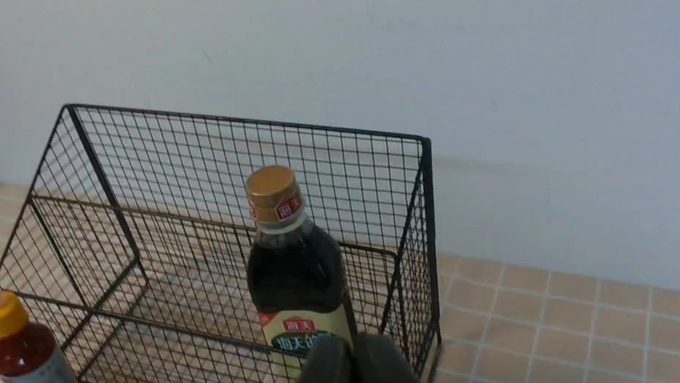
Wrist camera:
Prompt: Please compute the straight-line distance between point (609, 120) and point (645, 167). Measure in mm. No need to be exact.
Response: 59

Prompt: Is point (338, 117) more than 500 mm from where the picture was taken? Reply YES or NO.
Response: YES.

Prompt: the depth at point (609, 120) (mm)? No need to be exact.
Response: 593

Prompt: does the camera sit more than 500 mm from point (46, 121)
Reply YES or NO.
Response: YES.

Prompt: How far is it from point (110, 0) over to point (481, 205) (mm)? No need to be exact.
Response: 446

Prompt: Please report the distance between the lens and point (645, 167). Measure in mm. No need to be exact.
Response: 611

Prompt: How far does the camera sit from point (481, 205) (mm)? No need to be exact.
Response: 703

